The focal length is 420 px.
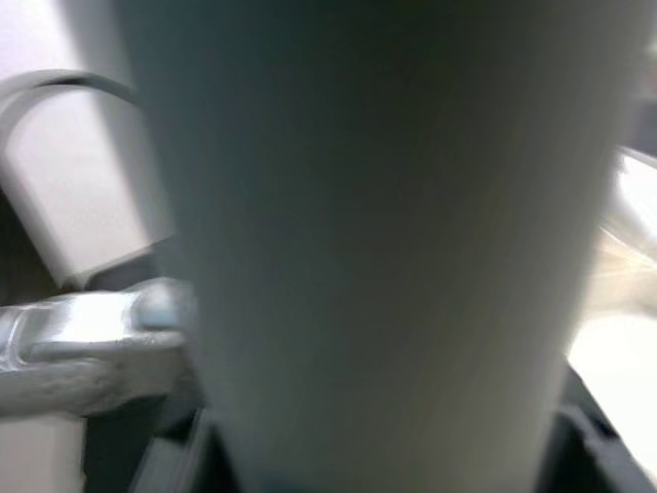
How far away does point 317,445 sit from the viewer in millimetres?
64

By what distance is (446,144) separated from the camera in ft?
0.147

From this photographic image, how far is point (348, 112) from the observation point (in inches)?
1.75

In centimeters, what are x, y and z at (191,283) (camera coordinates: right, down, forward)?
(-2.1, 0.7, 6.3)

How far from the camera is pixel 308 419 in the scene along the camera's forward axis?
6.2 cm

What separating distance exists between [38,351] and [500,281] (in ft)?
0.801

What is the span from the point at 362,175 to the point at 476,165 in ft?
0.042

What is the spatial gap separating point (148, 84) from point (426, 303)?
0.044 metres

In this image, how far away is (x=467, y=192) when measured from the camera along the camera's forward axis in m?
0.047

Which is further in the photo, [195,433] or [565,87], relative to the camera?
[195,433]

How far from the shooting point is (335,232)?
1.92 inches

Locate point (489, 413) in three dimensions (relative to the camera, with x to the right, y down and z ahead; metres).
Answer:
(0.023, 0.025, 0.060)

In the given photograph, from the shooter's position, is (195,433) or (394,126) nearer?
(394,126)

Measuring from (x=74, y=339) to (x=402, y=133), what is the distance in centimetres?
23.3

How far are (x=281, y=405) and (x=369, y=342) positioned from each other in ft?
0.062

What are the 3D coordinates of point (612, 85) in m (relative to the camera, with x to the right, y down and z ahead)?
(0.033, -0.018, 0.047)

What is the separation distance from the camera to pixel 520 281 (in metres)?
0.052

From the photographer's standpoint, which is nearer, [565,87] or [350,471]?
[565,87]

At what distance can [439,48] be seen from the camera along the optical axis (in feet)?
0.138

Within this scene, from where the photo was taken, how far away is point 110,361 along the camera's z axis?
217 millimetres
